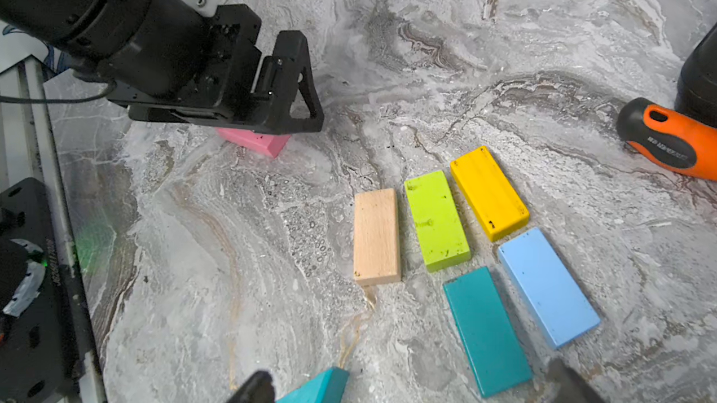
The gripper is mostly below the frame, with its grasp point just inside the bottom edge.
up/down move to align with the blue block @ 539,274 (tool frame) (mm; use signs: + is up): -60
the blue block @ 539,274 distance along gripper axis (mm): 113
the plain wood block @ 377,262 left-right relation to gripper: left
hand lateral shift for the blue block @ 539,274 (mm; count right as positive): 72
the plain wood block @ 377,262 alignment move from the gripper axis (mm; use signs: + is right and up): [-26, -65]
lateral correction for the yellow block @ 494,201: right
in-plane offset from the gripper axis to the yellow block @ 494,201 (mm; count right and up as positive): [50, -38]
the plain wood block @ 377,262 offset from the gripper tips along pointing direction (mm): 130
